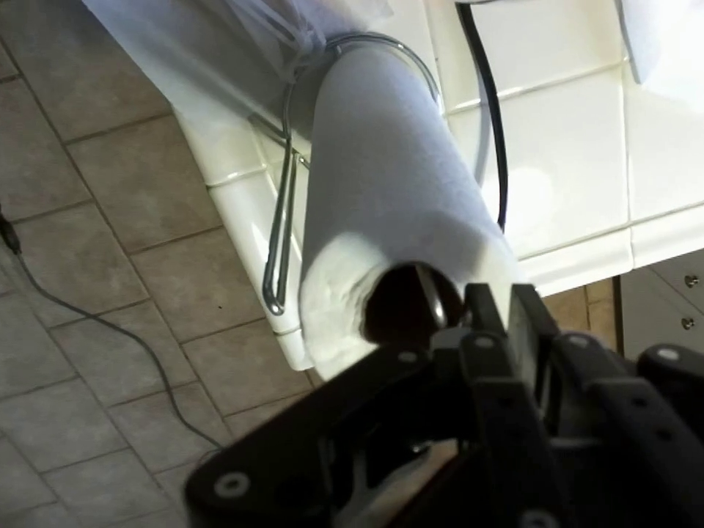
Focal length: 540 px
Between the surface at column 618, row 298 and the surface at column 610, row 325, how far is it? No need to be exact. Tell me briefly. approx 11 cm
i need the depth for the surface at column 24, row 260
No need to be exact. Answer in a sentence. Its depth is about 145 cm.
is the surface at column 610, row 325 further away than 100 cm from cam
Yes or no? Yes
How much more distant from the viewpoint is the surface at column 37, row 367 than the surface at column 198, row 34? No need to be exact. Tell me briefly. Close to 121 cm.
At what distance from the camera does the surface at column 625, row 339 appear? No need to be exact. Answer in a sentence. It's 166 cm away.
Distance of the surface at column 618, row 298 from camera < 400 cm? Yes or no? Yes
